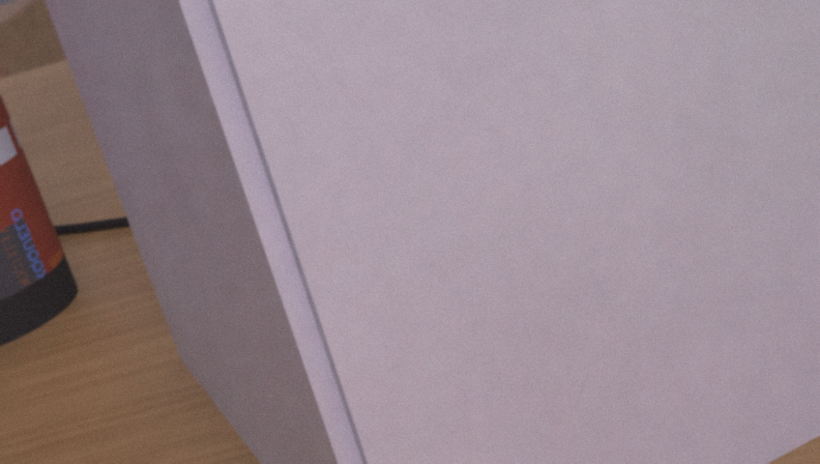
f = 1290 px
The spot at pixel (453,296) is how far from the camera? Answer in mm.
About 216 mm from the camera.
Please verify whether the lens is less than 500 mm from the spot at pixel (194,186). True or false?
true
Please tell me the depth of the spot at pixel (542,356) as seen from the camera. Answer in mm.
Roughly 226 mm from the viewpoint.
